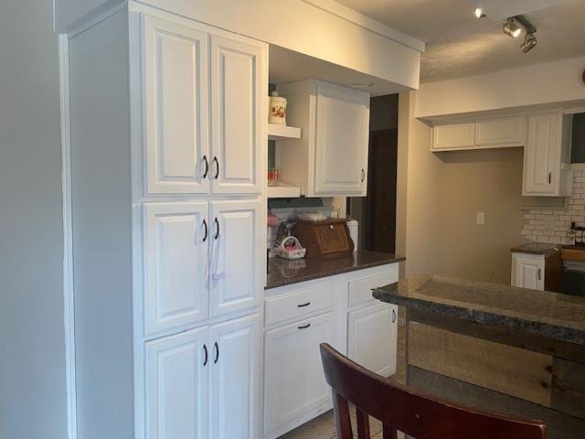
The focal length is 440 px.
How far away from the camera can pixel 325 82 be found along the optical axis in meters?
2.87

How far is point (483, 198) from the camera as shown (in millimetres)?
4684

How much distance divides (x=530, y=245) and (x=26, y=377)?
4027 millimetres

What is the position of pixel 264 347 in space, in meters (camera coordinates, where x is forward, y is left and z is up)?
(2.25, 0.14, -0.65)

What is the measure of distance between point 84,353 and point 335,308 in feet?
4.48

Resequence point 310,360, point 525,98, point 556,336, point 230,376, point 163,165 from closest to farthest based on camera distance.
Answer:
point 556,336
point 163,165
point 230,376
point 310,360
point 525,98

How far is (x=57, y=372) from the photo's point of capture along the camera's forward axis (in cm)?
206

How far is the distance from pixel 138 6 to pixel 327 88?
1.47 m

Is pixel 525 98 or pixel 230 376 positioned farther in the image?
pixel 525 98

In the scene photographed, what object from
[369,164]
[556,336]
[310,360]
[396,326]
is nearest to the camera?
[556,336]

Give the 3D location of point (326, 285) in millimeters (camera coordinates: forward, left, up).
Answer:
(2562, -199, -385)

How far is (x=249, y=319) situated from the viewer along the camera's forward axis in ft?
7.04

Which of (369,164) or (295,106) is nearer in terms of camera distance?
(295,106)

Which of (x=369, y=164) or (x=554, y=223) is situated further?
(x=369, y=164)

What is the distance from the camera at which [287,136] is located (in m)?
2.74

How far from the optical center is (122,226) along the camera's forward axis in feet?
5.69

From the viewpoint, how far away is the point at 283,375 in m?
2.36

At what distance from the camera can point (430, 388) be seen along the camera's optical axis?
136cm

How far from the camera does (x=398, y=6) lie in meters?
2.48

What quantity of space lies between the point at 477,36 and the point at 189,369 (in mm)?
2743

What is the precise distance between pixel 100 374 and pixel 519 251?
3.42 metres

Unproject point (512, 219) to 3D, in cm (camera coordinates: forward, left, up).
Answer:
(450, -225, 0)

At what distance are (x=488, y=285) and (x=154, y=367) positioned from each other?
4.24 feet
